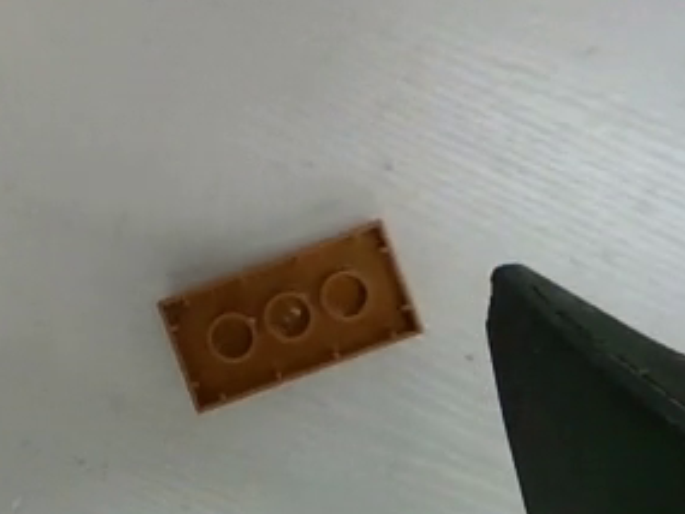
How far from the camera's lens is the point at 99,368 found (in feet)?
0.866

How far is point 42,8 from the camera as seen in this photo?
257mm

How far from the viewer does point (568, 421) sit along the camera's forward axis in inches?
4.59

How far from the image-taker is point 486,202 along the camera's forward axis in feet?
0.868

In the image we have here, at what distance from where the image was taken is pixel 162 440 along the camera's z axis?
266 mm

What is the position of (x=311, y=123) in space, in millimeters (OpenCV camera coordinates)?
(-9, -37, 262)

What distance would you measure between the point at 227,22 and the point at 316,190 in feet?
0.174

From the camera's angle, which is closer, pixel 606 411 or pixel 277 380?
pixel 606 411

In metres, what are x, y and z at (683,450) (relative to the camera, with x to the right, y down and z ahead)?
(0.029, 0.016, 0.087)

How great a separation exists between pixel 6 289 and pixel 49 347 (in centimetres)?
2.0

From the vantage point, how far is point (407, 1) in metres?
0.260

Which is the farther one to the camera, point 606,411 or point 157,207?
point 157,207

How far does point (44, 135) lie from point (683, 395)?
205 millimetres

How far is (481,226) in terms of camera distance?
265mm

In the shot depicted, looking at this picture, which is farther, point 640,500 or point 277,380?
point 277,380

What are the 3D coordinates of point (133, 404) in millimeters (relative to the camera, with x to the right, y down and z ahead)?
(-58, 41, 265)

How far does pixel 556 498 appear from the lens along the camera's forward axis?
4.82 inches

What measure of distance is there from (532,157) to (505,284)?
0.129m

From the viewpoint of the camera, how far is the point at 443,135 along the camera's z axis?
0.263 m

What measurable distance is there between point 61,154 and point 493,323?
0.509ft

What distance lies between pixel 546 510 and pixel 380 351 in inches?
5.51
